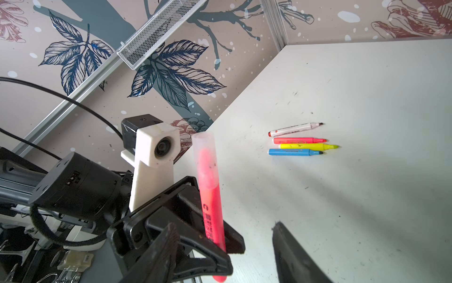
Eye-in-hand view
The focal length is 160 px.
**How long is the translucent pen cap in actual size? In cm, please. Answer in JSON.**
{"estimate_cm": 3.9}

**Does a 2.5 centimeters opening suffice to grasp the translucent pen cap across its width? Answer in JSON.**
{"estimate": true}

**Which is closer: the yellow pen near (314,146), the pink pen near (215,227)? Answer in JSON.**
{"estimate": "pink pen"}

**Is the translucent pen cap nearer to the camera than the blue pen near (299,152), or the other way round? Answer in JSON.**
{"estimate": "translucent pen cap"}

